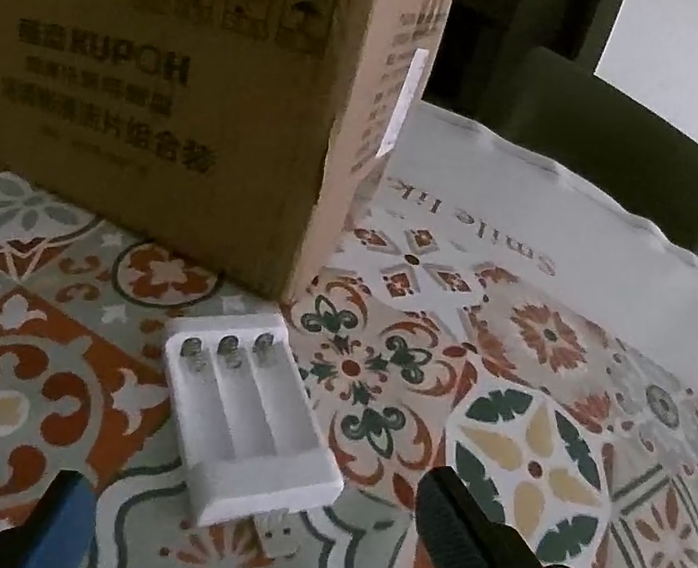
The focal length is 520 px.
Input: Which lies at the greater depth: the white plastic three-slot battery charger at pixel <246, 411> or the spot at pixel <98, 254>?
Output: spot at pixel <98, 254>
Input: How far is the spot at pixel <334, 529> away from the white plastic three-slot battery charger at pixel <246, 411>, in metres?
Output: 0.049
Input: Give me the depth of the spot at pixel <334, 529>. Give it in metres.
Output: 0.151
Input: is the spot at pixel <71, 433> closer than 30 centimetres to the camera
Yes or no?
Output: Yes.
